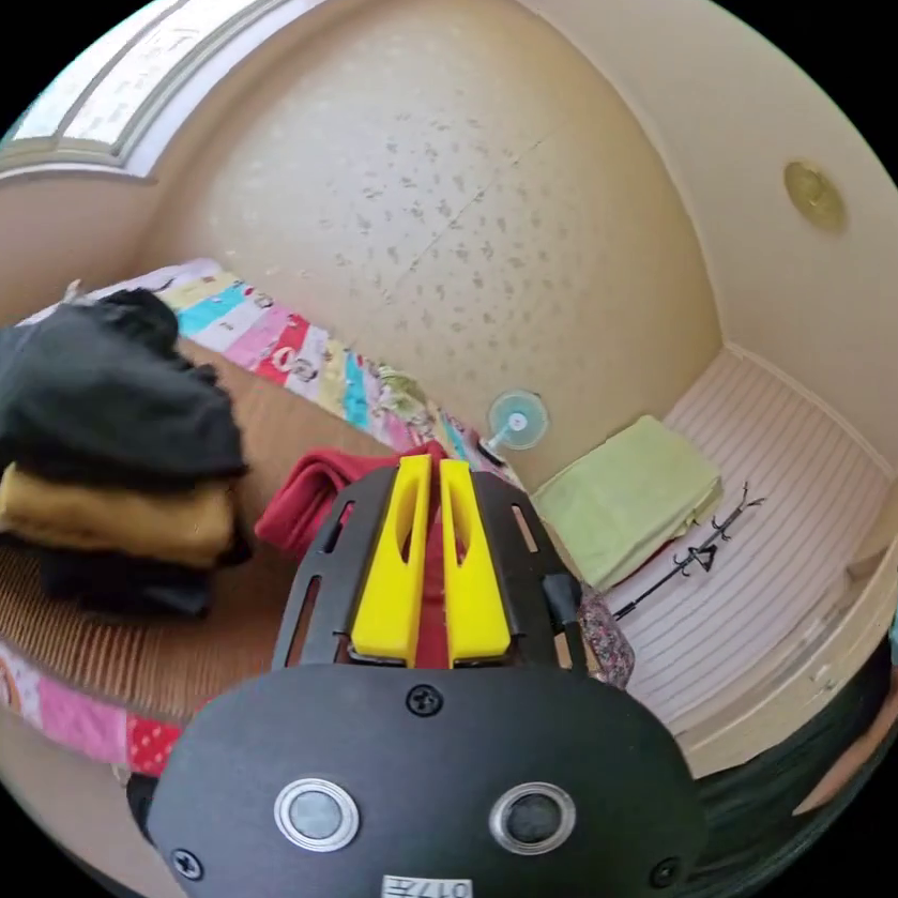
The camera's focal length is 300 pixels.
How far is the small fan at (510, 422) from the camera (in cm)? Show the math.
Physical span ≈ 34.5 cm
Opposite edges: (497, 398), (524, 449)
Apparent span = √((524 − 497)² + (449 − 398)²) = 58 px
Depth = focal length × physical span ÷ apparent span = 300 × 34.5 ÷ 58 = 178.4 cm
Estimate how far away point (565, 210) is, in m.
1.313
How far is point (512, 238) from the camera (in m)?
1.384
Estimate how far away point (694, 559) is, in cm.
176.7
